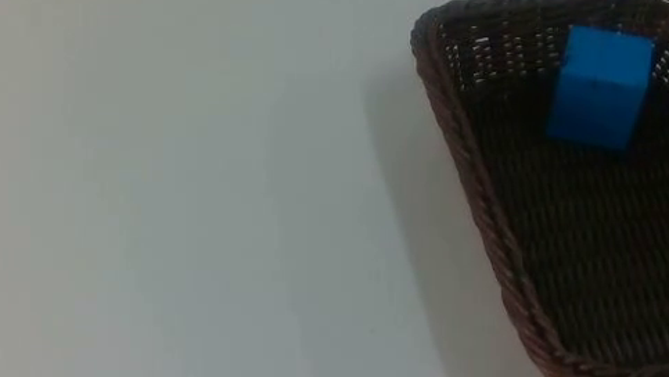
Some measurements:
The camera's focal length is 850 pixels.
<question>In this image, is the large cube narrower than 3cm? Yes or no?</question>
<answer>No</answer>
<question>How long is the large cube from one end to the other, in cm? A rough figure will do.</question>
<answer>It measures roughly 7cm.</answer>
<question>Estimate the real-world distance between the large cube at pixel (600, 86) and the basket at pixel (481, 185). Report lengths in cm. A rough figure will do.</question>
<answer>My estimate is 11cm.</answer>
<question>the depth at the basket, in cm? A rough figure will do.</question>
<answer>Somewhere near 45cm.</answer>
